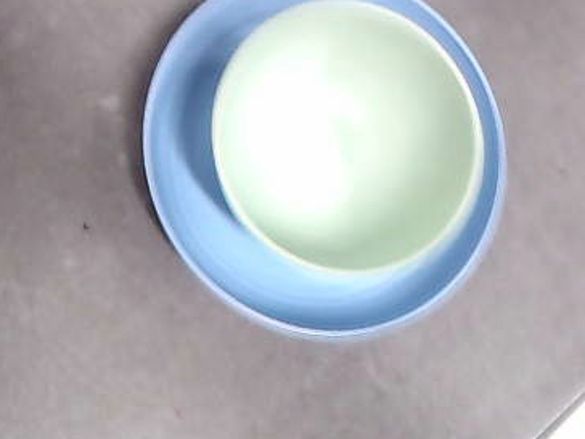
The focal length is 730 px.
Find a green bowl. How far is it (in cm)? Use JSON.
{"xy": [347, 132], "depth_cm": 40.8}
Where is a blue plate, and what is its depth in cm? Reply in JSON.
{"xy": [290, 296], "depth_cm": 39.7}
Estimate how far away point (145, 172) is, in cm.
39.6
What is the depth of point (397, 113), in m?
0.394
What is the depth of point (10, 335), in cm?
37.6
